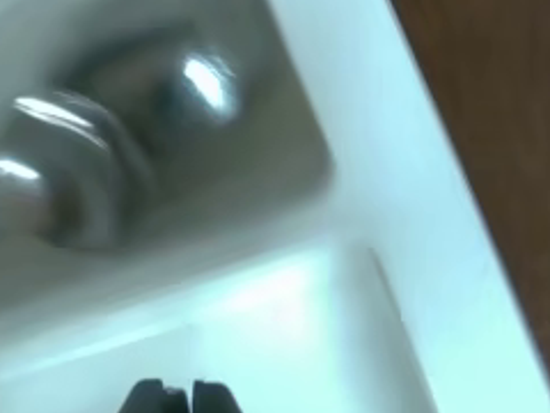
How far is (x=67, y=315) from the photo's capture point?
0.21 m

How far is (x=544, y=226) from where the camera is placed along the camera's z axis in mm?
161

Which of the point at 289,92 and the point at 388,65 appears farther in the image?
the point at 289,92

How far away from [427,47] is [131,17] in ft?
0.24

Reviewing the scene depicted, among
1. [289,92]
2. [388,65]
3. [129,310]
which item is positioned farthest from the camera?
[129,310]

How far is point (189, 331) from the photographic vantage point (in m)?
0.19

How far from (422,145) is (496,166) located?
0.05m

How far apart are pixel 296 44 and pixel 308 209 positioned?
0.06 m

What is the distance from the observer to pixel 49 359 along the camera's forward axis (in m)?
0.21

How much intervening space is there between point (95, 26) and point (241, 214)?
0.206 feet

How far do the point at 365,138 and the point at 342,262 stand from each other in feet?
0.20

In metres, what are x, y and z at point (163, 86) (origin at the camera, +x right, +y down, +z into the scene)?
(-0.028, -0.030, 0.184)

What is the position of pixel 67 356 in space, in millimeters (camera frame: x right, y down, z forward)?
(-59, 43, 209)

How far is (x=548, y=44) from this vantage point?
0.509 ft

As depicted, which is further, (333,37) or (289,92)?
(289,92)

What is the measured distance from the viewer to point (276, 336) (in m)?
0.18

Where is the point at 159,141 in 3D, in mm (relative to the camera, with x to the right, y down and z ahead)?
(-30, -17, 187)

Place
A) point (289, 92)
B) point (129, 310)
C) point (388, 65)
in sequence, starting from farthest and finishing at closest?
point (129, 310), point (289, 92), point (388, 65)

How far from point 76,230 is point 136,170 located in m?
0.02

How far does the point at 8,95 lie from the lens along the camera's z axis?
0.20 m

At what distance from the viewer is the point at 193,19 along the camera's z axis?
0.18 metres

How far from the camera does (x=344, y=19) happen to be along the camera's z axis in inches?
4.62

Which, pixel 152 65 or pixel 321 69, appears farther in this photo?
pixel 152 65
